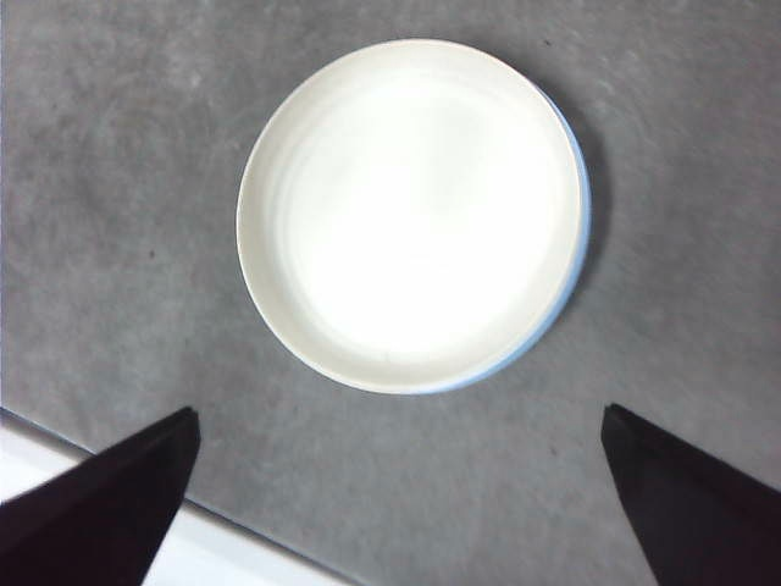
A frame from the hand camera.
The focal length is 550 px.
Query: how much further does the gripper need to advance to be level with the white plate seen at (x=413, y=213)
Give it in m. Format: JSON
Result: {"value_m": 0.235}
